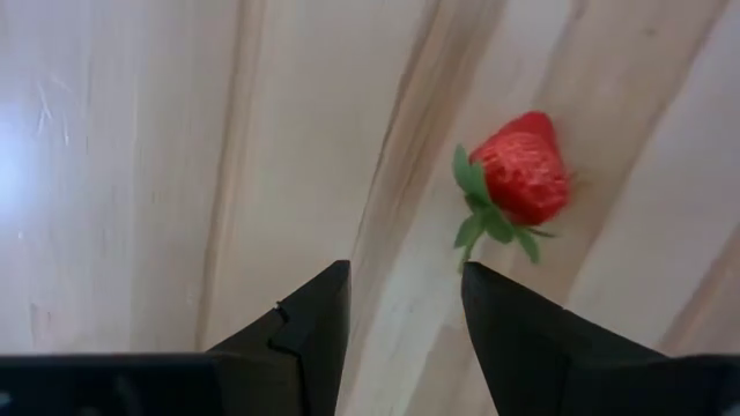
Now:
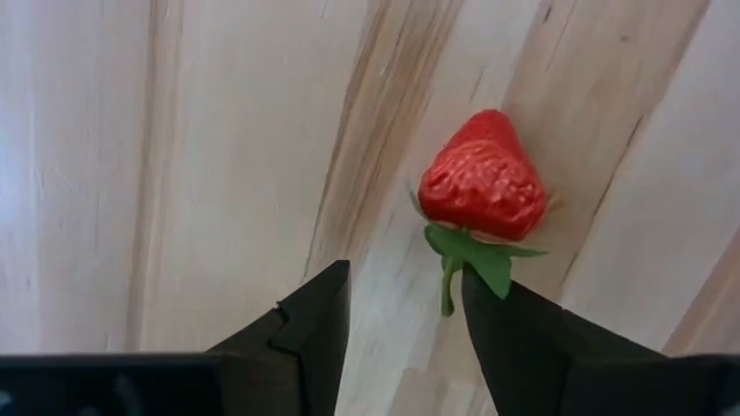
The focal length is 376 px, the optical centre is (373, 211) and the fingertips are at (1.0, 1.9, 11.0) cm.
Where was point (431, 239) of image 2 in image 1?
[471, 207]
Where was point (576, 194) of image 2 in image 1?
[599, 176]
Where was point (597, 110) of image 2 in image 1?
[621, 99]
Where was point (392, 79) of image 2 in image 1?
[440, 70]
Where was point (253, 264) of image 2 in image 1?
[313, 227]
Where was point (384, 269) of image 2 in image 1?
[429, 230]
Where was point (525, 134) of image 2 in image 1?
[556, 121]
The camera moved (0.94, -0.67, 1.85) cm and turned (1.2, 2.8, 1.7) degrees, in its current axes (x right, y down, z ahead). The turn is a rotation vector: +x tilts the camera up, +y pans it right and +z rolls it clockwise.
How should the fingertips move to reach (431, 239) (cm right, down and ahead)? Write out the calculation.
In image 1: (471, 207)
Lens distortion: small
Corrected for the turn = (471, 207) rotated by (-1.2, -2.8, -1.7) degrees = (452, 212)
Parallax in y = 212 − 239 = -27 px
Pixels from centre = 212 − 211 = 1 px
Depth = (focal length × move down − pixels from centre × move ahead) ÷ parallax = (376 × (-0.67) − 1 × 1.85) ÷ (-27) = (-251.92 − 1.85) ÷ (-27) = -253.77 ÷ (-27) = 9.4 cm
Right of the camera = (x − centre x) × depth ÷ focal length = (431 − 373) × 9.4 ÷ 376 = 1.5 cm
Down from the camera = (y − centre y) × depth ÷ focal length = (239 − 211) × 9.4 ÷ 376 = 0.7 cm
Offset = (right, down, depth) − fingertips = (1.5, 0.7, 9.4) − (1.0, 1.9, 11.0) = (0.5, -1.2, -1.6) cm
Would closing now pinch that exact spot? maybe
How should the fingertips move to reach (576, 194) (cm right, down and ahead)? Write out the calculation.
In image 1: (599, 176)
Lens distortion: small, but the point shifts too little to triangulate reliably
Estimated depth ≈ 11.8 cm
Right of the camera = (x − centre x) × depth ÷ focal length = (576 − 373) × 11.8 ÷ 376 = 6.4 cm
Down from the camera = (y − centre y) × depth ÷ focal length = (194 − 211) × 11.8 ÷ 376 = -0.5 cm
Offset = (right, down, depth) − fingertips = (6.4, -0.5, 11.8) − (1.0, 1.9, 11.0) = (5.4, -2.4, 0.8) cm
Would closing now pinch that exact spot? no
